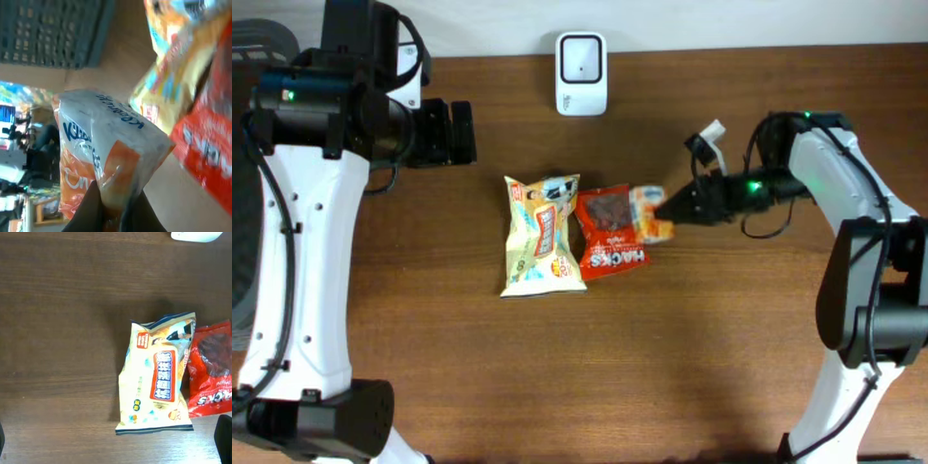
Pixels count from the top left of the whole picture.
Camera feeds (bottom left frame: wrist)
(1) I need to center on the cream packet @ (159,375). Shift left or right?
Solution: right
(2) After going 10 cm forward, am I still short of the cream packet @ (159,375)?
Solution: yes
